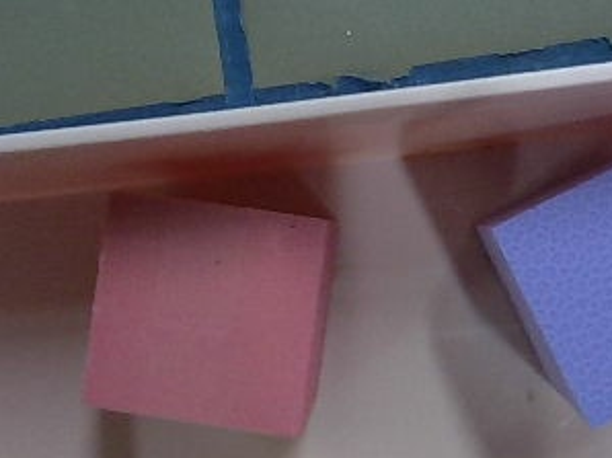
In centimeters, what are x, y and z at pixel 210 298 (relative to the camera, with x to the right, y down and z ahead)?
(-2.7, 2.0, 26.9)

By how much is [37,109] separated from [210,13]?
0.226 ft

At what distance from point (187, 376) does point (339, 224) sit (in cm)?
8.2

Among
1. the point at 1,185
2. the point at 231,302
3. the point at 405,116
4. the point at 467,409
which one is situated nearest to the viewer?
the point at 405,116

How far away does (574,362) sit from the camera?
25.9cm

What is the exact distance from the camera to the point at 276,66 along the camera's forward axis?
0.325 m

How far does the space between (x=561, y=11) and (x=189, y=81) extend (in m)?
0.129

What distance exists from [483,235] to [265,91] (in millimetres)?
90

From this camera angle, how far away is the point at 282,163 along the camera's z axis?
0.310 metres

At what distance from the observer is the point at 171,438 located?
329mm

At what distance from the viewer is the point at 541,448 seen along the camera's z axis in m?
0.319

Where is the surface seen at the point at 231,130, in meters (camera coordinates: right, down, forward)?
(-0.018, -0.024, 0.232)

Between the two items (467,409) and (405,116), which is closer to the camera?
(405,116)

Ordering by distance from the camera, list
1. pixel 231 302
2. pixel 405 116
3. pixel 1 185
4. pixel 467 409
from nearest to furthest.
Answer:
1. pixel 405 116
2. pixel 231 302
3. pixel 1 185
4. pixel 467 409

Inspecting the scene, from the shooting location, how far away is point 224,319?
26.8cm

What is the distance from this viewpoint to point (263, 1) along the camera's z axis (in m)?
0.325

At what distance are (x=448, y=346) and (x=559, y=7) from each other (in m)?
0.120

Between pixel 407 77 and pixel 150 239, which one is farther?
pixel 407 77

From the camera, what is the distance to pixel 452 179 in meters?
0.319

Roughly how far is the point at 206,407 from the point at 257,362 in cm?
1.9

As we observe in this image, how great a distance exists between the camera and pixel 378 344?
0.323 metres

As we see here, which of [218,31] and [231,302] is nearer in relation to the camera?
[231,302]

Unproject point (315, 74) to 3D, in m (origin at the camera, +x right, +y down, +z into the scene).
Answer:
(0.003, -0.053, 0.324)
